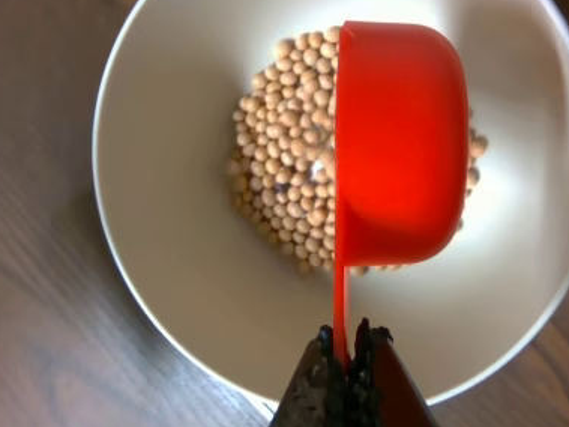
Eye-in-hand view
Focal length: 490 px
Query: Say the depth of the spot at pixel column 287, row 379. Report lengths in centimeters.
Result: Approximately 18.0 centimeters.
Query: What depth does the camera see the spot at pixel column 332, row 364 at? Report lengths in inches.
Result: Approximately 3.4 inches.
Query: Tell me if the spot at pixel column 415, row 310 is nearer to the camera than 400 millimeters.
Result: Yes.
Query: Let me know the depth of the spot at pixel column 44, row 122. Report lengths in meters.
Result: Approximately 0.318 meters.
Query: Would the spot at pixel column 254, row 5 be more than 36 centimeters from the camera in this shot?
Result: No.
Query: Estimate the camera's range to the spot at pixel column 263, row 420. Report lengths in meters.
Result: Approximately 0.296 meters.
